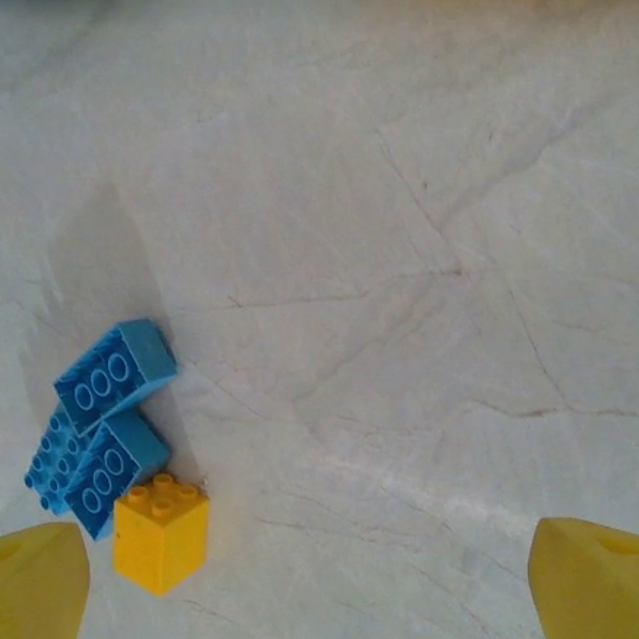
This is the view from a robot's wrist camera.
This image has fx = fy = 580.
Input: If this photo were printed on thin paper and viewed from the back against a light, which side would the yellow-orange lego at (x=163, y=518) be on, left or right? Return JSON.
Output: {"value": "right"}
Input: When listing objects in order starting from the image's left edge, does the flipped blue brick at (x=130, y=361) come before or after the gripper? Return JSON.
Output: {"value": "before"}
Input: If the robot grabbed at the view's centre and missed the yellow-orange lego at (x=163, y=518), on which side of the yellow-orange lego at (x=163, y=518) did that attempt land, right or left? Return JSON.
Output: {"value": "right"}
